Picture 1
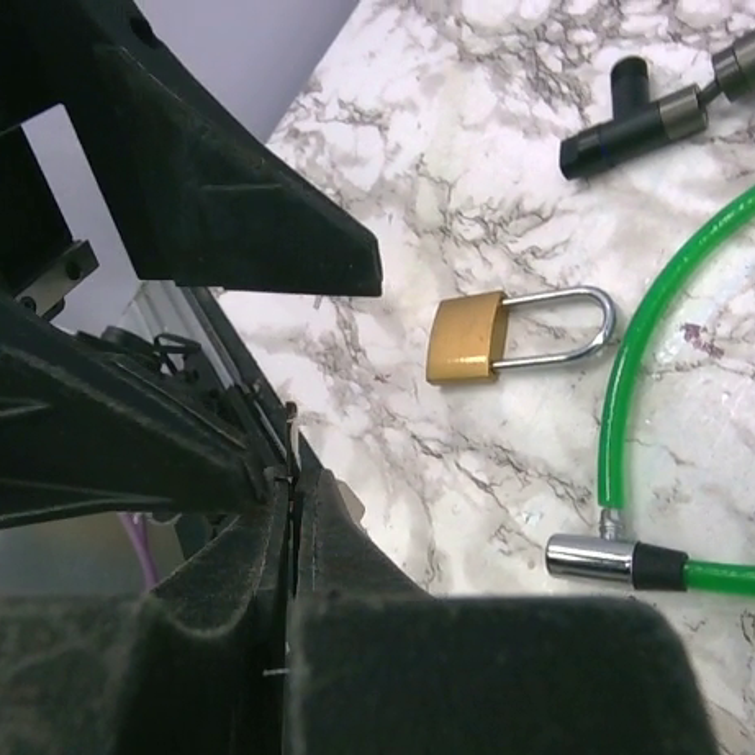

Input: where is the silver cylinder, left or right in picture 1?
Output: Right.
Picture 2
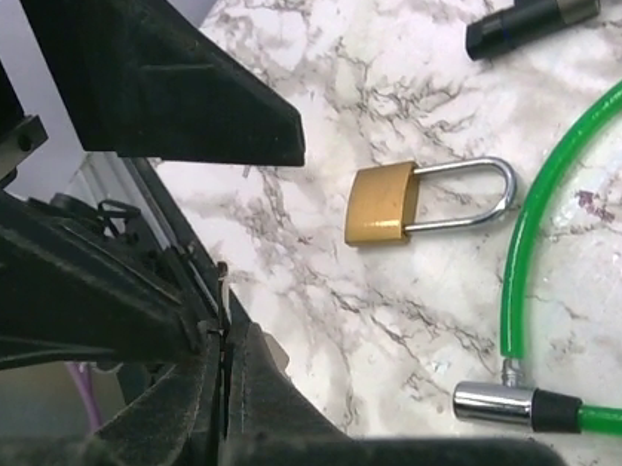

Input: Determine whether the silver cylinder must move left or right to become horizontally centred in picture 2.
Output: Left.
